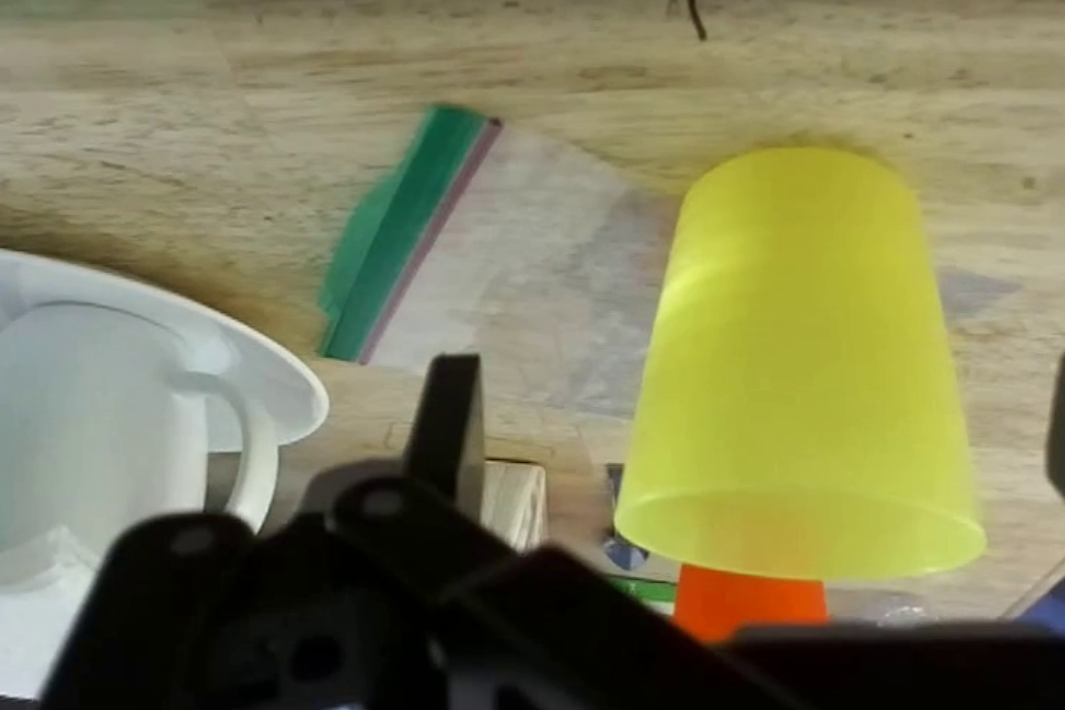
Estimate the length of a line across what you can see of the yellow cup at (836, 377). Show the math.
True span ≈ 7.1 cm
Edges: (633, 413), (953, 357)
Apparent span = √((953 − 633)² + (413 − 357)²) = 325 px
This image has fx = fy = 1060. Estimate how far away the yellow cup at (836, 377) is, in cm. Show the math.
Distance = focal length × true span / apparent span = 1060 × 7.1 / 325 = 23.2 cm
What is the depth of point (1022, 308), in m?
0.305
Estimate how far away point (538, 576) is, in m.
0.094
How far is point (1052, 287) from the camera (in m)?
0.293
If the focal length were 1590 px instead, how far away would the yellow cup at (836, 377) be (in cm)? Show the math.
Distance = focal length × true span / apparent span = 1590 × 7.1 / 325 = 34.7 cm
